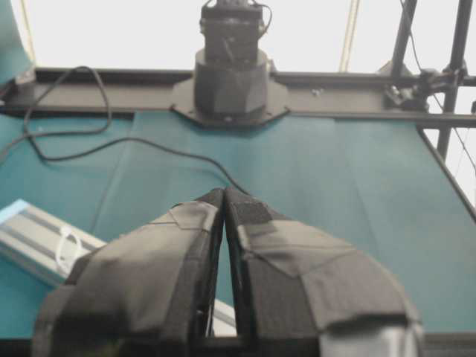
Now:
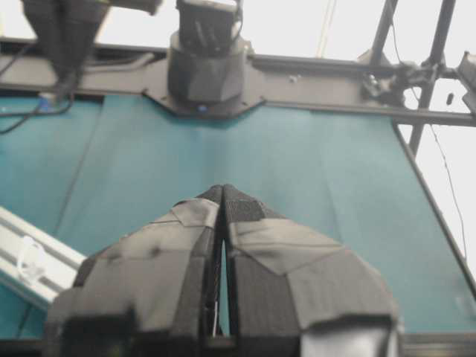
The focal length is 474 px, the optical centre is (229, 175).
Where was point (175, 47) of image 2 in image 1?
[201, 62]
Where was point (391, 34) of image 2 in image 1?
[410, 45]
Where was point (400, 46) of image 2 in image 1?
[420, 56]
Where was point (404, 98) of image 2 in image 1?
[427, 105]
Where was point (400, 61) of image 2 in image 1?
[421, 69]
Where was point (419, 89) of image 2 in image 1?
[442, 95]
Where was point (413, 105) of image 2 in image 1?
[437, 111]
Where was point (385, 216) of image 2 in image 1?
[414, 210]
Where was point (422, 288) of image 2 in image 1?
[456, 275]
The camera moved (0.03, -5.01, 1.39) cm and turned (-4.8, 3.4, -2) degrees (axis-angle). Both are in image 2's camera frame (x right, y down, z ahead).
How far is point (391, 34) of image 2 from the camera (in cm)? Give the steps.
In image 1: (410, 45)
Lens distortion: small
Without the rotation = (410, 45) rotated by (4.8, -3.4, 2) degrees = (388, 10)
Shift in y = 10 - 34 = -24 px
Pixels from centre = 10 - 175 = -165 px
Depth = (focal length * move down - pixels from centre * move ahead) / shift = (474 * (-5.01) - (-165) * 1.39) / (-24) = (-2374.74 - (-229.35)) / (-24) = -2145.39 / (-24) = 89.4 cm
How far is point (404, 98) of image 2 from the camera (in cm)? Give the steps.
In image 1: (427, 105)
Lens distortion: small
Without the rotation = (427, 105) rotated by (4.8, -3.4, 2) degrees = (400, 72)
Shift in y = 72 - 98 = -26 px
Pixels from centre = 72 - 175 = -103 px
Depth = (focal length * move down - pixels from centre * move ahead) / shift = (474 * (-5.01) - (-103) * 1.39) / (-26) = (-2374.74 - (-143.17)) / (-26) = -2231.57 / (-26) = 85.8 cm
